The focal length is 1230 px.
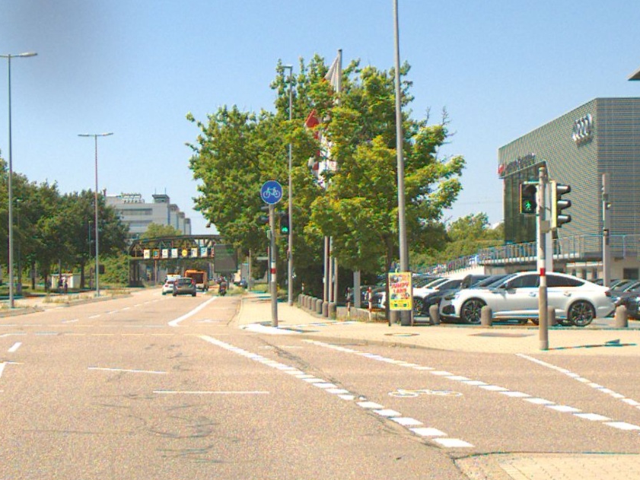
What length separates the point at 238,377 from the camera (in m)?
16.7

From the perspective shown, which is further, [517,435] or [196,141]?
[196,141]

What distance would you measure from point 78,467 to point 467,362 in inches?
439

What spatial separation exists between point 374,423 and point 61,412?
10.7 feet

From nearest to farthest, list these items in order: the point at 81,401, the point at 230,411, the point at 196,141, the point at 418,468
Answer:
the point at 418,468 → the point at 230,411 → the point at 81,401 → the point at 196,141

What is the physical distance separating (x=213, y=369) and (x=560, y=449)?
8720mm

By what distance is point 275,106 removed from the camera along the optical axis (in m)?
67.0

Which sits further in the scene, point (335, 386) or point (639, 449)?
point (335, 386)

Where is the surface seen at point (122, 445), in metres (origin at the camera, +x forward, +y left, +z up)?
(10.42, 1.69, -1.67)

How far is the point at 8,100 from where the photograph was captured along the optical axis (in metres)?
50.5

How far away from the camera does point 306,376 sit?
1678cm

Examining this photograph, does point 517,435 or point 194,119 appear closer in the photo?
point 517,435

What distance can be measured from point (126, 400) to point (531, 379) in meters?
5.68

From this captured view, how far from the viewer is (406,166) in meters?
34.7

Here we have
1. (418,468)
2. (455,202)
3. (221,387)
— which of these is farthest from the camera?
(455,202)

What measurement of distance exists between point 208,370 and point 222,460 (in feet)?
27.8

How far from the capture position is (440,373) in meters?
17.3

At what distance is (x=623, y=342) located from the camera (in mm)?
23926

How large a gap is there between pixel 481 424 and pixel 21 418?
450 cm

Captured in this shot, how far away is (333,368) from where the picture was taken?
1806 cm

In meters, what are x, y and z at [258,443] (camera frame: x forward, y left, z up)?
(10.43, 0.52, -1.65)

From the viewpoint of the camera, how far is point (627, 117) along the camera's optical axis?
3016 inches

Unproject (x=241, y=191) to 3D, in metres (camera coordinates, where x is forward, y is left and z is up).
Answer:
(64.55, 4.14, 2.44)
